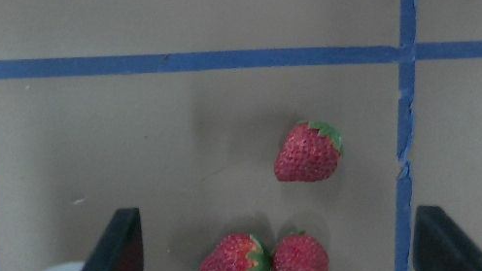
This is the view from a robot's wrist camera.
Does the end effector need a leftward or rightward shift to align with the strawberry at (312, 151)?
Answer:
Going by the photo, right.
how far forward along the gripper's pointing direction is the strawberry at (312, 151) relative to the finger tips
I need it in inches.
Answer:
3.0 in forward.
